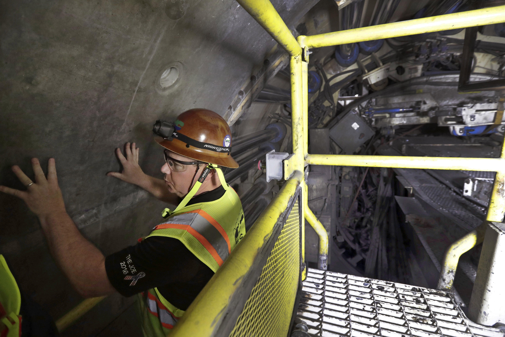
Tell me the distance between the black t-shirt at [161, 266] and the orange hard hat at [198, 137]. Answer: 0.504 m
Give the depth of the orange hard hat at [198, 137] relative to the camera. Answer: 1.122 m
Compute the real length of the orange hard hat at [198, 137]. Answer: 0.315 m
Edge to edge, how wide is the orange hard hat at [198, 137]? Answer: 0.205 m
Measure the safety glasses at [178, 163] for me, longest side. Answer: 0.169 m
